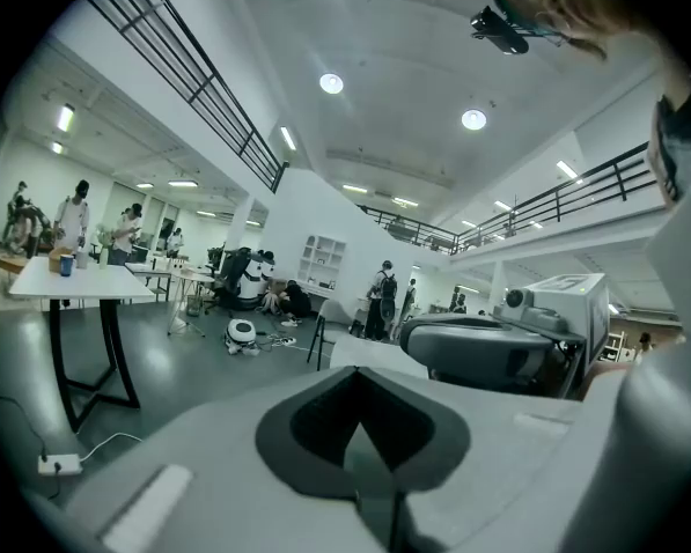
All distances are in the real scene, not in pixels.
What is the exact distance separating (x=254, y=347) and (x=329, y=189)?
147.57 inches

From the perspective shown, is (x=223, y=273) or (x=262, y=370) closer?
(x=262, y=370)

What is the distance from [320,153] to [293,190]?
2961 mm

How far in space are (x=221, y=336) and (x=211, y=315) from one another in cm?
67.0

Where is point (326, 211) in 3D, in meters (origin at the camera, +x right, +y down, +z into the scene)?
(-0.443, -1.543, 3.992)

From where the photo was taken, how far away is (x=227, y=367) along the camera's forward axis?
129.9 centimetres

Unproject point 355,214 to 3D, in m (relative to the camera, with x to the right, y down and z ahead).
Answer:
(0.237, -1.459, 3.986)

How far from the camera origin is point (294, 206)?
4073mm

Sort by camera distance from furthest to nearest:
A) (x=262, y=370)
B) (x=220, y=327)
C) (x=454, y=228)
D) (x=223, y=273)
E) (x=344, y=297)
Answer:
(x=454, y=228) > (x=344, y=297) > (x=223, y=273) > (x=220, y=327) > (x=262, y=370)

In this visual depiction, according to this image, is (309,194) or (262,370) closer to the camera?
(262,370)

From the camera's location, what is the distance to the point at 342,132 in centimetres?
493.9

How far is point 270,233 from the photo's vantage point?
13.364ft

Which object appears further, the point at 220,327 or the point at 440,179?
the point at 440,179

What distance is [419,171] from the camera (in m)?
5.62

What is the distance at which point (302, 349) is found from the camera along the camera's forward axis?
212.7 cm

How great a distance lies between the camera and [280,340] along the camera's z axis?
2.20m

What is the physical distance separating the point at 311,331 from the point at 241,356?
1455 mm

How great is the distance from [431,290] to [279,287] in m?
5.29

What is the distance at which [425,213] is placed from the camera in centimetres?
805.4

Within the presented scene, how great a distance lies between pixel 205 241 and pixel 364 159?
689.3 centimetres

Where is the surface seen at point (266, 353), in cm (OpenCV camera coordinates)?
(-88.9, 85.7, 178.4)

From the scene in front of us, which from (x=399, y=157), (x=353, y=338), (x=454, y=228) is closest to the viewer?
(x=353, y=338)

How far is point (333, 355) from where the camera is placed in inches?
26.62
